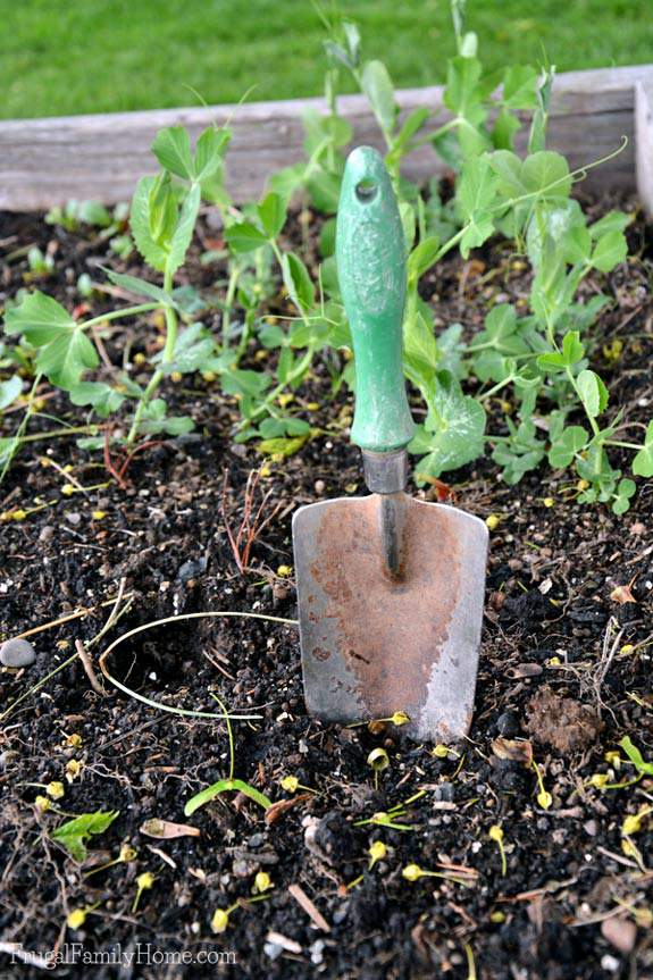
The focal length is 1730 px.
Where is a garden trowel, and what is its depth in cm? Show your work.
Position in the image: (384, 537)
Opposite edges: (361, 147), (416, 737)
Span in the image = √((416 − 361)² + (737 − 147)²) = 593 px
True span ≈ 25.9 cm
Distance from the camera = focal length × true span ÷ span in the image = 1730 × 25.9 ÷ 593 = 75.6 cm
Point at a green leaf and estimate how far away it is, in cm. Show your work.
Position in the image: (449, 429)
Opposite edges: (438, 476), (458, 382)
Span in the image = √((458 − 438)² + (476 − 382)²) = 96 px
True span ≈ 4.6 cm
Distance from the camera = focal length × true span ÷ span in the image = 1730 × 4.6 ÷ 96 = 82.9 cm
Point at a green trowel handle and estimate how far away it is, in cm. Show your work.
Position in the image: (375, 301)
Opposite edges: (363, 147), (384, 451)
Span in the image = √((384 − 363)² + (451 − 147)²) = 305 px
True span ≈ 11.8 cm
Distance from the camera = focal length × true span ÷ span in the image = 1730 × 11.8 ÷ 305 = 66.9 cm
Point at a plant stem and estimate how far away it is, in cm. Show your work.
Position in the image: (165, 359)
Opposite edges: (131, 443), (172, 273)
Span in the image = √((172 − 131)² + (443 − 273)²) = 175 px
True span ≈ 8.9 cm
Distance from the camera = focal length × true span ÷ span in the image = 1730 × 8.9 ÷ 175 = 88.0 cm
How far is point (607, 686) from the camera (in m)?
0.74
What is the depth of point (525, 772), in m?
0.72
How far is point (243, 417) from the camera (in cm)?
92.6
